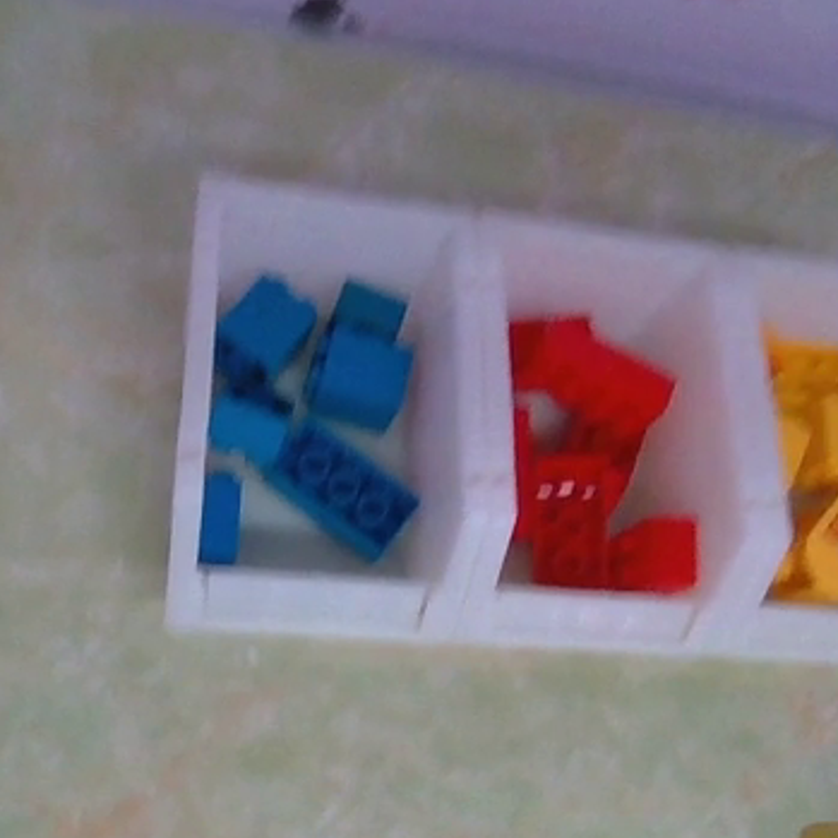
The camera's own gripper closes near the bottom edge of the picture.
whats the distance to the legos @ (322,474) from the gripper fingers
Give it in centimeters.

about 32.9 centimeters

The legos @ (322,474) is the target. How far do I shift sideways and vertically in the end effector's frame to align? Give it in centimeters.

0.4 centimeters to the left, 11.8 centimeters down

